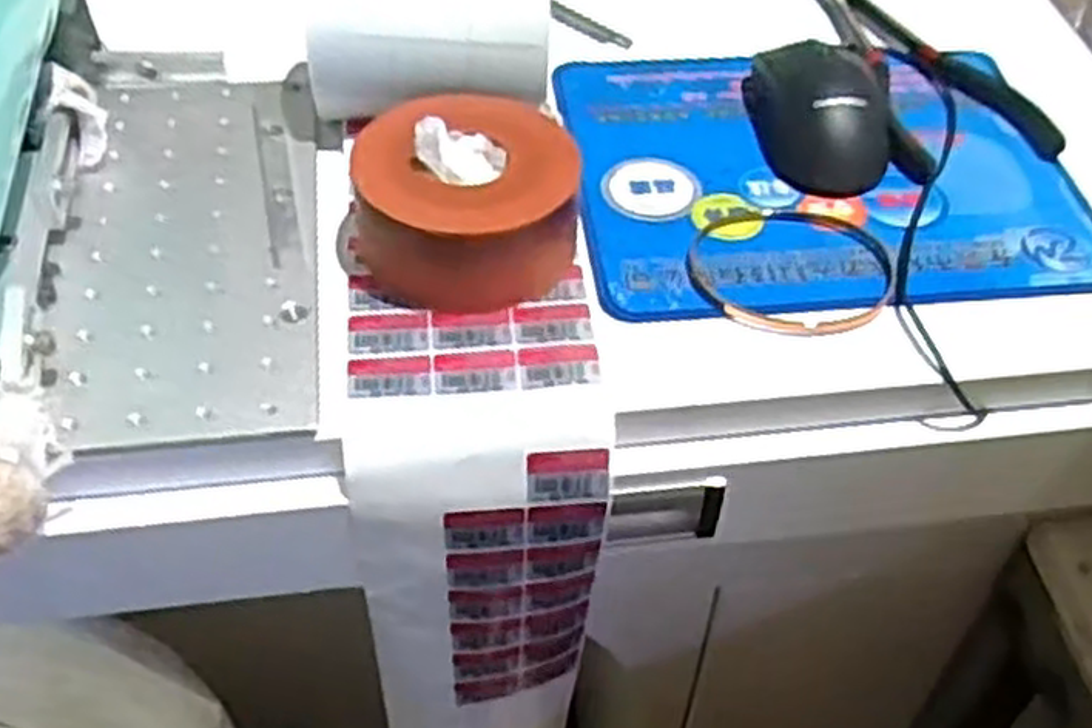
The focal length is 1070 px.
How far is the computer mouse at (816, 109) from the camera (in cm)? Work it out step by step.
Edge pixels: (816, 41), (816, 196)
True span ≈ 8.1 cm
Apparent span = 196 - 41 = 155 px
Distance from the camera = focal length · true span / apparent span = 1070 · 8.1 / 155 = 55.9 cm
